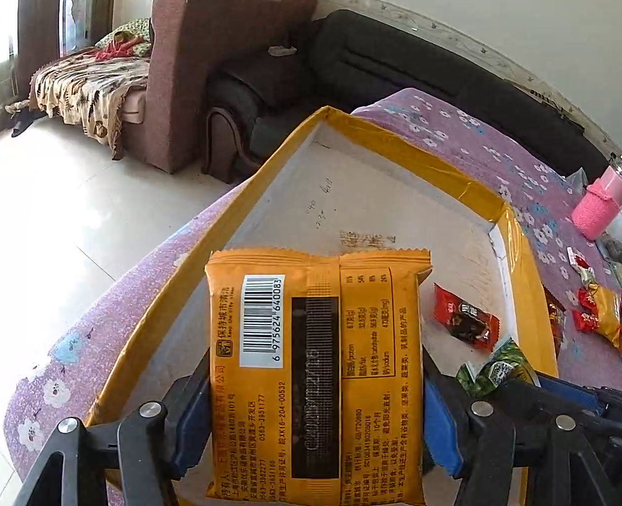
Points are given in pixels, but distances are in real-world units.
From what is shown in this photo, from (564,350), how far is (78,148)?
2.065 m

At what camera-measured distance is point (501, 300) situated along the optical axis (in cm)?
23.4

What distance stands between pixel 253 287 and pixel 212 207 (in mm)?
142

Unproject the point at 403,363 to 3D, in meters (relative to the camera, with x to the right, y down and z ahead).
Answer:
(0.029, 0.035, 0.090)

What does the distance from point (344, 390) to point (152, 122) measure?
55.88 inches

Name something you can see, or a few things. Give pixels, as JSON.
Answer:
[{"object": "pink bottle", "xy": [599, 202]}]

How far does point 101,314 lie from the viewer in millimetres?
142

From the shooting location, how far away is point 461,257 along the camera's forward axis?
252 mm

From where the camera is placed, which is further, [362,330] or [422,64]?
[422,64]

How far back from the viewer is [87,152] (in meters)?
1.328

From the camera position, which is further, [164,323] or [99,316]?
[99,316]

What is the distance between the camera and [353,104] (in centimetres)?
138.2

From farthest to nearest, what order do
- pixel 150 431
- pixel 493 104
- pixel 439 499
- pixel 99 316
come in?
pixel 493 104 > pixel 99 316 > pixel 439 499 > pixel 150 431

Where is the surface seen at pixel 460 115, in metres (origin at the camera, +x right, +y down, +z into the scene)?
(0.346, -0.324, 0.608)

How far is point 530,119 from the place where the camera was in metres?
1.154

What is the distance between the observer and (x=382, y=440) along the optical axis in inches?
3.21

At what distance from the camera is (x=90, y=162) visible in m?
1.282

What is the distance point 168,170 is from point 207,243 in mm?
1370
